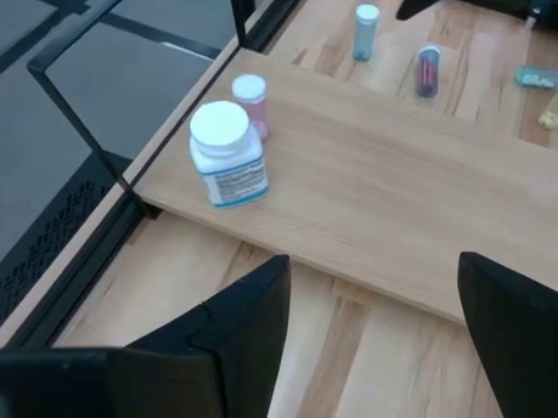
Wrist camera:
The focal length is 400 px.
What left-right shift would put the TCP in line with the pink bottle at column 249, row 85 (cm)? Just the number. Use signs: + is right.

-8.1

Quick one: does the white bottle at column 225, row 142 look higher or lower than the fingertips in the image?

higher

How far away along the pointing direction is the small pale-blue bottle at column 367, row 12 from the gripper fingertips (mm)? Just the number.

395

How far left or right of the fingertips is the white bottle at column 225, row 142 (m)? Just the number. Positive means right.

-0.085

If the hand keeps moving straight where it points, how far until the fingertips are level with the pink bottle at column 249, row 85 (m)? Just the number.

0.229

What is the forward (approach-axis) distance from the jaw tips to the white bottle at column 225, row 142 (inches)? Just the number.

6.3

